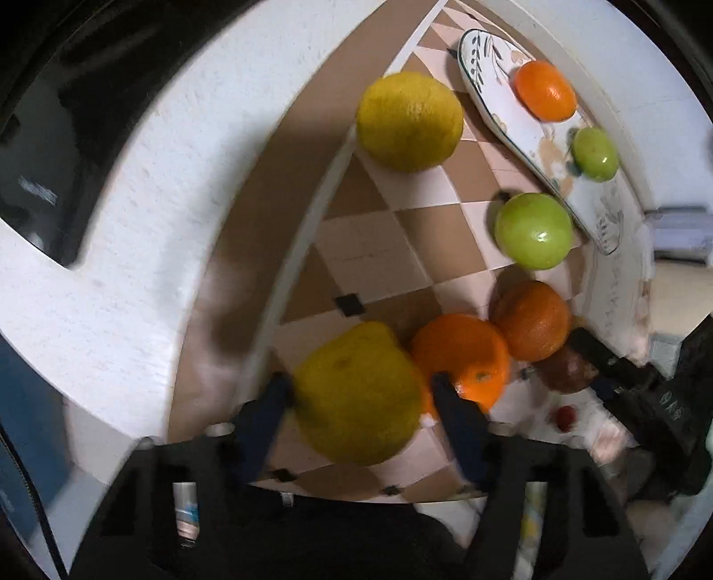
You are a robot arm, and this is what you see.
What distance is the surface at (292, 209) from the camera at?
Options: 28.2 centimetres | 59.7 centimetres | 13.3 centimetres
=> 13.3 centimetres
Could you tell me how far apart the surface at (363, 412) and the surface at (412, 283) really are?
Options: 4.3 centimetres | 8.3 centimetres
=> 8.3 centimetres
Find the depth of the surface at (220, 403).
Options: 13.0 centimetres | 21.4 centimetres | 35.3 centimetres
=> 13.0 centimetres
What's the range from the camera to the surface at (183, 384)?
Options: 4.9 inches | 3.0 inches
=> 4.9 inches
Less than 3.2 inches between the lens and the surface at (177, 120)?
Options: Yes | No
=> No
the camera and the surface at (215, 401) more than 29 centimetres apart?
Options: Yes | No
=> No
